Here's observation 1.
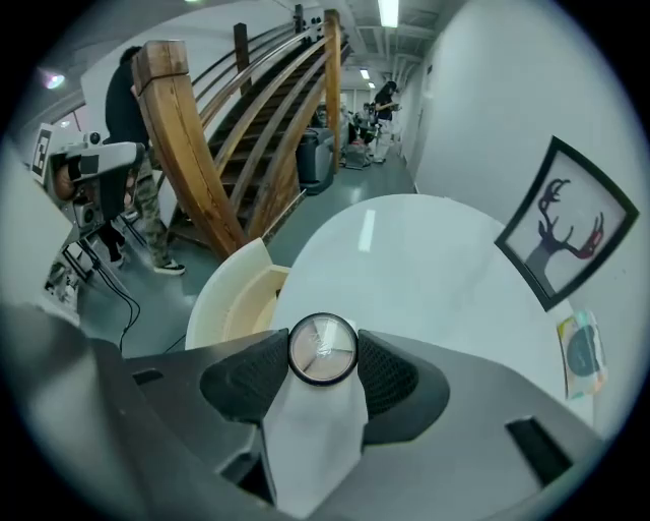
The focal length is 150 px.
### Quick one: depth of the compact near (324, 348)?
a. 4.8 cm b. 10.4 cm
b. 10.4 cm

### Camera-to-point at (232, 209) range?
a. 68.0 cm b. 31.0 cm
a. 68.0 cm

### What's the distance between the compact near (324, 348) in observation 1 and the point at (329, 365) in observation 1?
1.4 cm

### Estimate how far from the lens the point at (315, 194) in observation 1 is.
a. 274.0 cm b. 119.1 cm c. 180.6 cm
c. 180.6 cm

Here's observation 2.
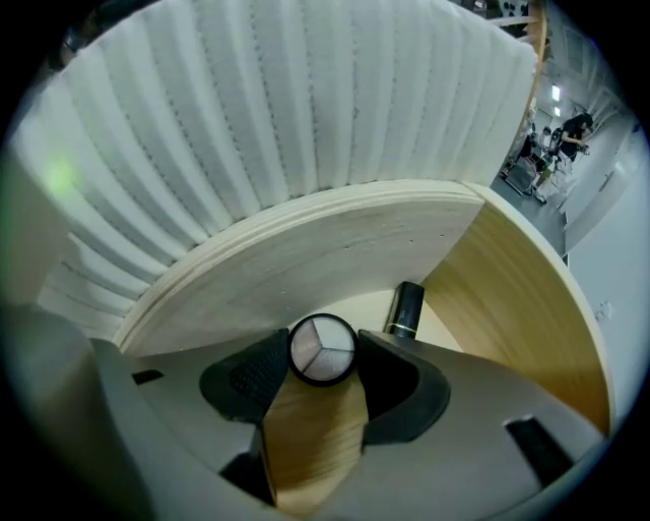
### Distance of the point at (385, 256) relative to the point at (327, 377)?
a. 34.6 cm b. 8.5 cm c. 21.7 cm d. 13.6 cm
b. 8.5 cm

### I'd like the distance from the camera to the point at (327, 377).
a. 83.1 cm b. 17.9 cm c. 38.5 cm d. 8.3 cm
d. 8.3 cm

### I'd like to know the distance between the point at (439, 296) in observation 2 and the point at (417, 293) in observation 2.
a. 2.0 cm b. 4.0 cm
a. 2.0 cm

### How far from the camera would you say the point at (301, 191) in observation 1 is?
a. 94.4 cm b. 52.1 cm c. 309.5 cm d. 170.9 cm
d. 170.9 cm

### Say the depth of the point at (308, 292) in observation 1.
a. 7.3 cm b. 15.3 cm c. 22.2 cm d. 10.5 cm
b. 15.3 cm

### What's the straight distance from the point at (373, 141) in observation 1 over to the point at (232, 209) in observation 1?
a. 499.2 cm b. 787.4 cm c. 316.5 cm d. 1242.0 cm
c. 316.5 cm

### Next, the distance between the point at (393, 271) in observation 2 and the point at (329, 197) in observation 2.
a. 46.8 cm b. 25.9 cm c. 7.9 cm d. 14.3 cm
c. 7.9 cm

